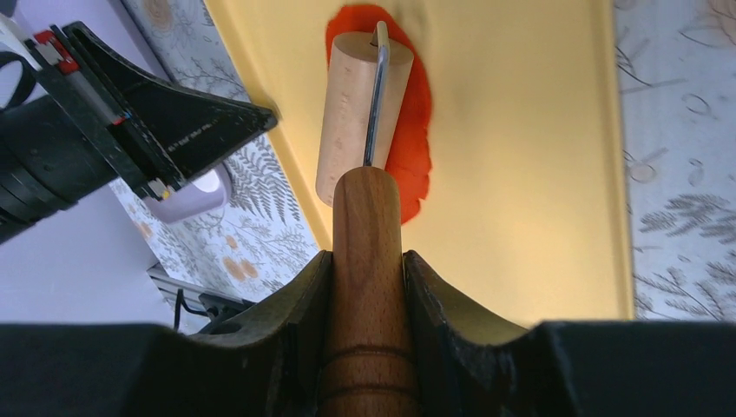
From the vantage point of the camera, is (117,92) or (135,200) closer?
(117,92)

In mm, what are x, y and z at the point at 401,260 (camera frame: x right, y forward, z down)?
(10, 131, 17)

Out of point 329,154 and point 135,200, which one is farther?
point 135,200

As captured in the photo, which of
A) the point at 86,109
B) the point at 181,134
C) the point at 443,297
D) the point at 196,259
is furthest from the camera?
the point at 196,259

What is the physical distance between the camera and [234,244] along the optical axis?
0.444m

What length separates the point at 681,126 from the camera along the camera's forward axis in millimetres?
151

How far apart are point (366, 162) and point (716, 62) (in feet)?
0.454

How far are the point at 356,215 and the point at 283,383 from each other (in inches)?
2.92

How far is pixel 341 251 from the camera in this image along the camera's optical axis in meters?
0.129

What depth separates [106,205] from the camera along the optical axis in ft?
2.225

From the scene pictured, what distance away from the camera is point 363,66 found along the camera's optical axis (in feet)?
0.554

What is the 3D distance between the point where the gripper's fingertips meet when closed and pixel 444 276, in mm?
136

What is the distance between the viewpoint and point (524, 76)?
17.3cm

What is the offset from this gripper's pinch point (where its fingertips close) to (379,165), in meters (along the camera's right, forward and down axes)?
(0.005, 0.061, -0.045)

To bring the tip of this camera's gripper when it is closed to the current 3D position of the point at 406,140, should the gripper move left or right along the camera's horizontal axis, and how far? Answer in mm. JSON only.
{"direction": "right", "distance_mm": 22}

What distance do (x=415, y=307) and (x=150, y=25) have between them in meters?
0.340

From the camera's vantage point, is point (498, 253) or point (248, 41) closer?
point (498, 253)

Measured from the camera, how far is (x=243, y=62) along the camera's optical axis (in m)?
0.266

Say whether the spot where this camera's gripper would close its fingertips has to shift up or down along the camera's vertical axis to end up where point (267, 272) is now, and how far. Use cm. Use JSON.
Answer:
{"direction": "down", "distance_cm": 5.0}

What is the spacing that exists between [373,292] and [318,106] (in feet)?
0.572

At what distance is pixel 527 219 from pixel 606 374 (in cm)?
19.1

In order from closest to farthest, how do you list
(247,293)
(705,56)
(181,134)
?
(705,56)
(181,134)
(247,293)

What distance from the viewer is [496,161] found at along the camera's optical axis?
202mm

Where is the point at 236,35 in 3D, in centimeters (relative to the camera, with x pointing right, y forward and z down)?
(-9.4, 26.1, -12.4)

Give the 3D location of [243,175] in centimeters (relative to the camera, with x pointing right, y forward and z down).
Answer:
(-12.1, 35.4, -3.5)

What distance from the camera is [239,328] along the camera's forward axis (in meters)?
0.074

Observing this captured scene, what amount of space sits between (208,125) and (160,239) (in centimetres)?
42.1
